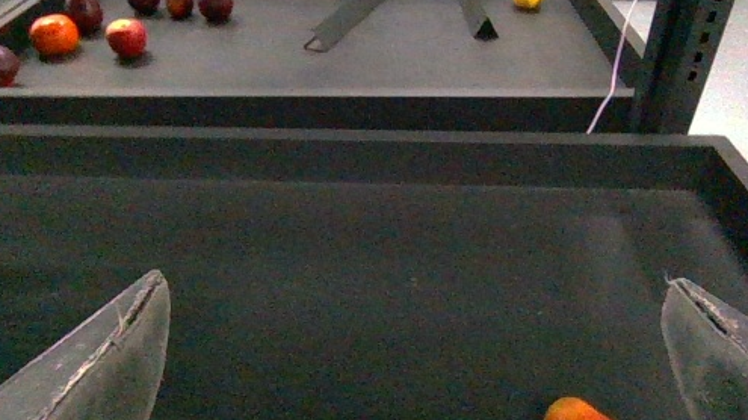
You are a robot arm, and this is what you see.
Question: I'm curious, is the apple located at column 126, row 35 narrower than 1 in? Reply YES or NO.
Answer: NO

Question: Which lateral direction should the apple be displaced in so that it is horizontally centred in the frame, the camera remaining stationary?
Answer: right

